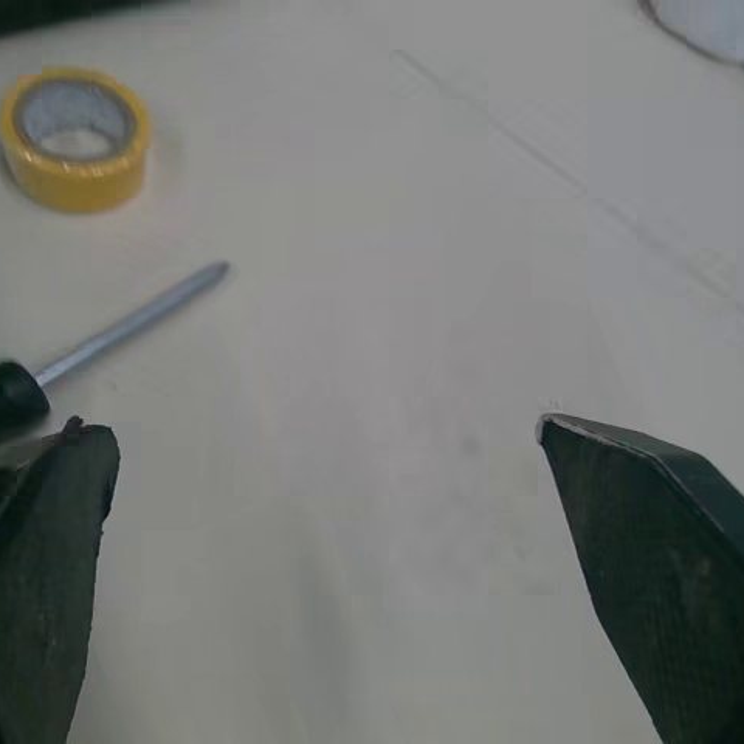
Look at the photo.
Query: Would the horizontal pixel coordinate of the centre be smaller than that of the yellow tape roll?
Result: no
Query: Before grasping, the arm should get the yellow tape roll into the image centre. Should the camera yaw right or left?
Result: left
